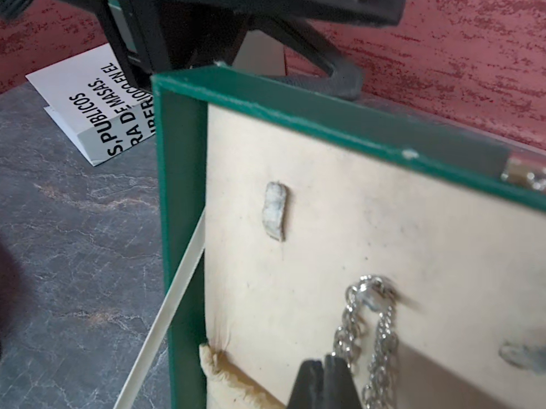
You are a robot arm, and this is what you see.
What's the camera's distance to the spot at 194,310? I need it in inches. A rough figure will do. ~6 in
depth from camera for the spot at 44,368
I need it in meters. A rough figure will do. ~0.29 m
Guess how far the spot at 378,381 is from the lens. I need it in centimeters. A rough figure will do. ~12 cm
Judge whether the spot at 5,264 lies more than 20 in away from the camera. No
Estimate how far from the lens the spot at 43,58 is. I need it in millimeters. ~630 mm
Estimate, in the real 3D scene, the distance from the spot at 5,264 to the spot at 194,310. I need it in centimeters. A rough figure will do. ~27 cm
